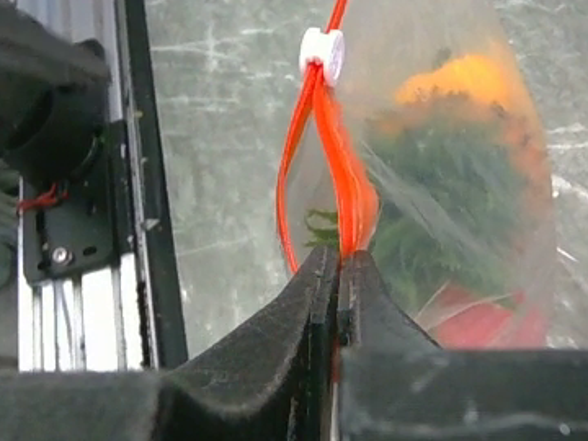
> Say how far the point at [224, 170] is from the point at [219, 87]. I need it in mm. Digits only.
73
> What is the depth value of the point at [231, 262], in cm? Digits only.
44.8
